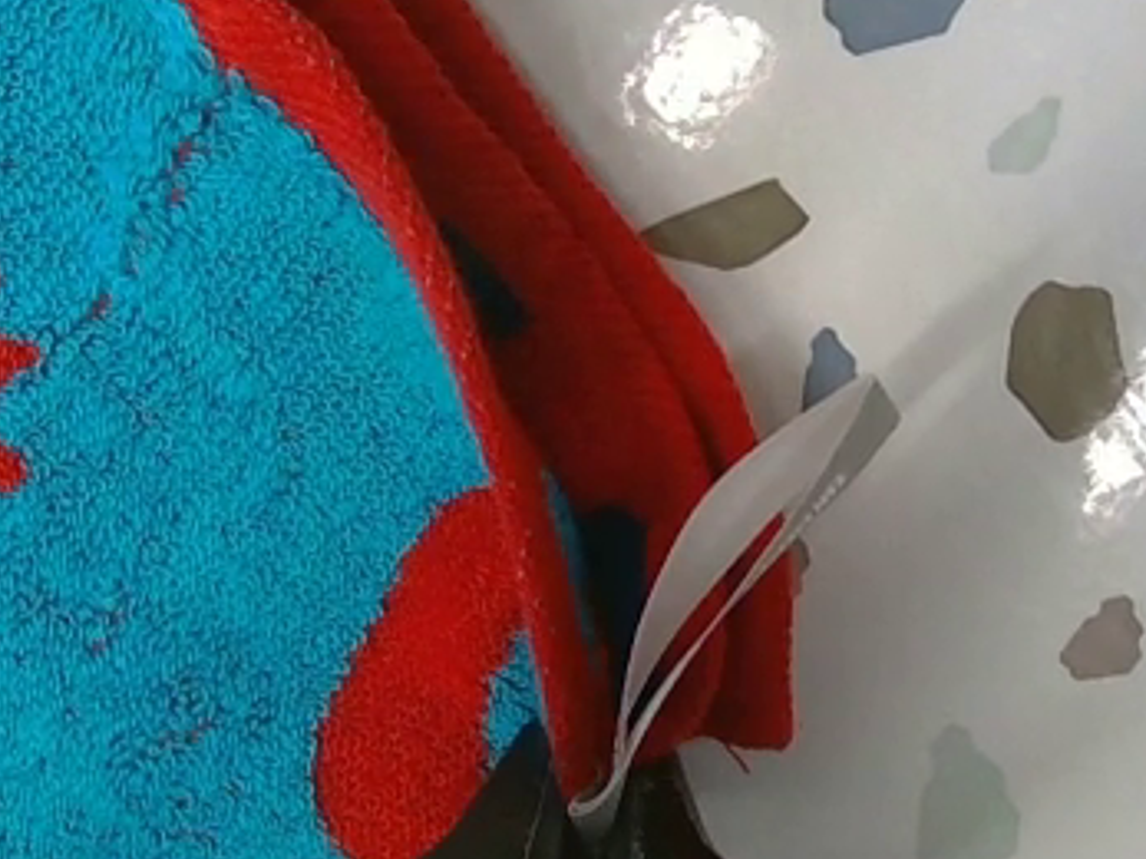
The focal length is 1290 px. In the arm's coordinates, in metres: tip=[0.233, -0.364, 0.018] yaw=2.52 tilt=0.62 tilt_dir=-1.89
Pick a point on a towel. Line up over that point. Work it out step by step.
Towel: at (143, 384)
Going straight down, the gripper lands at: (608, 737)
Gap right in the picture ≈ -0.047 m
Gap up in the picture ≈ 0.042 m
Picture right, in the arm's axes = (cos(yaw), sin(yaw)) = (cos(2.52), sin(2.52)) = (-0.813, 0.582)
Picture up, in the arm's axes = (-sin(yaw), cos(yaw)) = (-0.582, -0.813)
Move = gap right × picture right + gap up × picture up = -0.047 × (-0.813, 0.582) + 0.042 × (-0.582, -0.813) = (0.014, -0.061) m
Target = tip + move = (0.233, -0.364) + (0.014, -0.061) = (0.247, -0.425) m
Length of the move = √(0.014² + (-0.061)²) = 0.063 m
Lined up before the move (within 0.02 m)? 0.063 ≥ 0.02, so no
